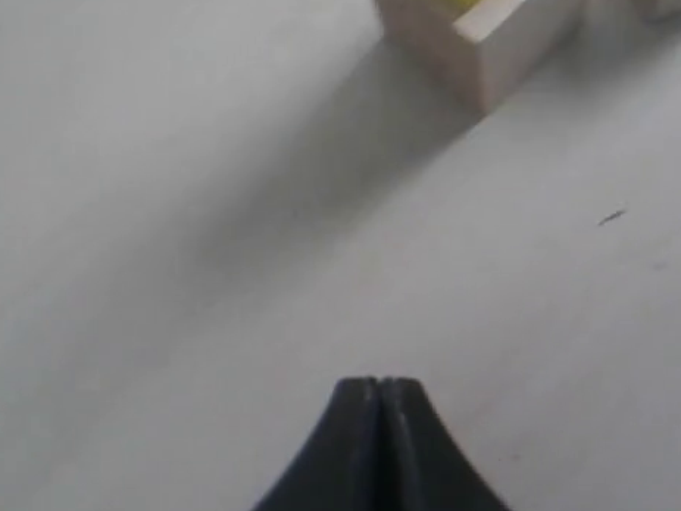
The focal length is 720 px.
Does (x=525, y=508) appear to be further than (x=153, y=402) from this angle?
No

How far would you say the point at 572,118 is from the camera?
37.4 centimetres

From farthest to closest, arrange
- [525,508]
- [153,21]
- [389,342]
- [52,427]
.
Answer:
[153,21] → [52,427] → [389,342] → [525,508]

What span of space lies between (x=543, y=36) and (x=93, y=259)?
271mm

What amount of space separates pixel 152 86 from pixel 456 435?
26.4 cm

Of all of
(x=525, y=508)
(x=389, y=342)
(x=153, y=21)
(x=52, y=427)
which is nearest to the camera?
(x=525, y=508)

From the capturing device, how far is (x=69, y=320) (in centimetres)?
41.0

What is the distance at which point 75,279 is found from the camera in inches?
16.36

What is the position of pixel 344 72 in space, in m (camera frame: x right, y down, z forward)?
(0.003, -0.104, 0.409)

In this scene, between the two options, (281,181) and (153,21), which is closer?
(281,181)

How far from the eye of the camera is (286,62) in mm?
419

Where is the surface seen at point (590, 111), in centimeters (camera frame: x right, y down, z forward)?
(13.1, -7.6, 37.3)

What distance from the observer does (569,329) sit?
35.0 cm

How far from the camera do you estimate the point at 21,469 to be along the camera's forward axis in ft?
1.300

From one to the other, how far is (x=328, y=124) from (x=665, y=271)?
19.2 cm

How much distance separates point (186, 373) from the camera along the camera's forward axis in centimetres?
38.8

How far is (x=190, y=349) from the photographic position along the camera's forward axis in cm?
39.1

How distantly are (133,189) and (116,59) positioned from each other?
8.5cm

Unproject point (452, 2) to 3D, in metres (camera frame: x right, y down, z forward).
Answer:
(0.049, -0.112, 0.316)

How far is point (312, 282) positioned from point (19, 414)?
17.3 cm

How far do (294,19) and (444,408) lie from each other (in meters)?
0.237

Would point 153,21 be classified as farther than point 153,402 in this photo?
Yes

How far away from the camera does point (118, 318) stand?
404 mm
